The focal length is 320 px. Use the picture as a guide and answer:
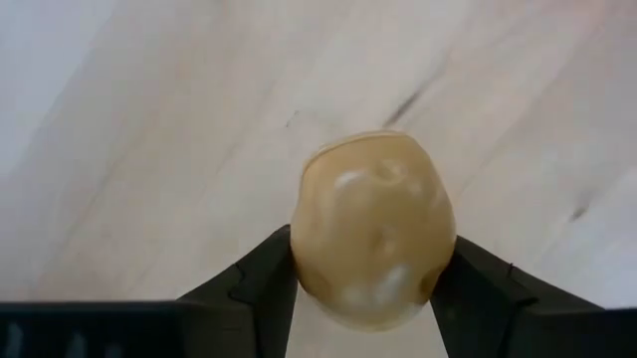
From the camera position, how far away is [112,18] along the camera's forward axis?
0.500 feet

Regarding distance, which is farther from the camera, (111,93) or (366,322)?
(111,93)

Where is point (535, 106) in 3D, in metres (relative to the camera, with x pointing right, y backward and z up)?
(0.092, -0.138, 0.033)

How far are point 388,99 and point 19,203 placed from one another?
0.190m

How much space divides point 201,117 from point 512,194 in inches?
5.70

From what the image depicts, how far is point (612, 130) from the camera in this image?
0.135m

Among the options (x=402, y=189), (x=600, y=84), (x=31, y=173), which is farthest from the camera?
(x=31, y=173)

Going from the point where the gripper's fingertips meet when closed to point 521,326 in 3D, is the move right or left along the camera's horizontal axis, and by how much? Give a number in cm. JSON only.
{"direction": "right", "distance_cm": 2.1}

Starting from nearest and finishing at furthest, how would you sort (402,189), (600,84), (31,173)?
(402,189) < (600,84) < (31,173)

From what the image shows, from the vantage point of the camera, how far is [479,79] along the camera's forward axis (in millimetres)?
139

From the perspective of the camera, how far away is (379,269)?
0.077m

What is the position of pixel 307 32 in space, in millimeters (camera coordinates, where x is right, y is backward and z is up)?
(-7, -145, 68)

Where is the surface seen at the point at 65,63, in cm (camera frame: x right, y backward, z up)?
(-12.5, -15.6, 5.8)

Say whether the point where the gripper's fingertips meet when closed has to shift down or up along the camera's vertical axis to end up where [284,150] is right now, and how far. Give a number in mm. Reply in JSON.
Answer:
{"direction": "up", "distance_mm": 34}

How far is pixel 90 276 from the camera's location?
161 millimetres

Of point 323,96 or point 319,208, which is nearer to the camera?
point 319,208

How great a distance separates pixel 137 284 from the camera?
158 mm

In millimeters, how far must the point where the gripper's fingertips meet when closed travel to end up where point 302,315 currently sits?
63

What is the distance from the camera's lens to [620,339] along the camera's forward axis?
0.036 meters

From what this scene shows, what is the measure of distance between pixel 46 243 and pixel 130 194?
53mm

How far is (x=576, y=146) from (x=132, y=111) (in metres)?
0.202

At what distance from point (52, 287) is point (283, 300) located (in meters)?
0.154

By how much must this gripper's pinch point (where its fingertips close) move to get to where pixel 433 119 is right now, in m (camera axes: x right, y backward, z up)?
(0.039, -0.032, 0.047)

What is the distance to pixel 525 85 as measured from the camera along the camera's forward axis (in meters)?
0.138

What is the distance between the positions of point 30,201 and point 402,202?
187 millimetres

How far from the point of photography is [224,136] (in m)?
0.150

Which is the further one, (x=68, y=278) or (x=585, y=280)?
(x=68, y=278)
